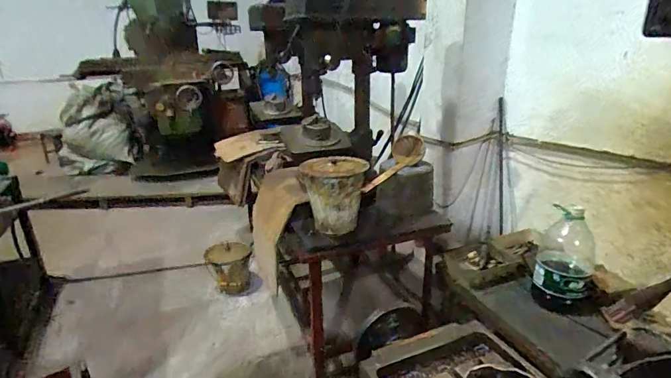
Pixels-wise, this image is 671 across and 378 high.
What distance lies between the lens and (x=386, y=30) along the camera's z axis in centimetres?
176.3

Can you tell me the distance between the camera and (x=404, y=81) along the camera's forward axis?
2609mm

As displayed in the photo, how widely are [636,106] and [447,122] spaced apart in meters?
0.853

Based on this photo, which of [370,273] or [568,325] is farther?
[370,273]

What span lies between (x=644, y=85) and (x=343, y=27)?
45.42 inches

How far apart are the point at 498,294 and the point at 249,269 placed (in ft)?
4.736

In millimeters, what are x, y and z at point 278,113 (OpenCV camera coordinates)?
(-352, -471, 2520)

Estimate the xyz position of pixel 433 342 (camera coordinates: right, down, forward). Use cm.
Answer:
(16.9, 26.3, 69.5)

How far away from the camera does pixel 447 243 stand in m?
2.253

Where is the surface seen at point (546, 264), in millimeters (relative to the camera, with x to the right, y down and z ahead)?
(752, 271, 1450)

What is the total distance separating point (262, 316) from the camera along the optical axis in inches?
84.10

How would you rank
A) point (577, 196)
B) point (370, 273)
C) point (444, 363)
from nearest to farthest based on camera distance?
point (444, 363) < point (577, 196) < point (370, 273)

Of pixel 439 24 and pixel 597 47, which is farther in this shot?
pixel 439 24

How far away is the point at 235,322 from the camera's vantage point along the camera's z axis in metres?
2.153

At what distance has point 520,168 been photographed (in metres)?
2.007

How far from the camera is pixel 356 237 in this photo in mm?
1710

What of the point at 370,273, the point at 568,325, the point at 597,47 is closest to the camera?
the point at 568,325

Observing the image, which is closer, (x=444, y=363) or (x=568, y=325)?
(x=444, y=363)

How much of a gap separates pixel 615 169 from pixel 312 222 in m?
1.223

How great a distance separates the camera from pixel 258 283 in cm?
242.8

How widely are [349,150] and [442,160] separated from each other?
750 mm

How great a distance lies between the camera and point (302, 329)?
199.3 cm

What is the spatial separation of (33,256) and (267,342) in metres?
1.223
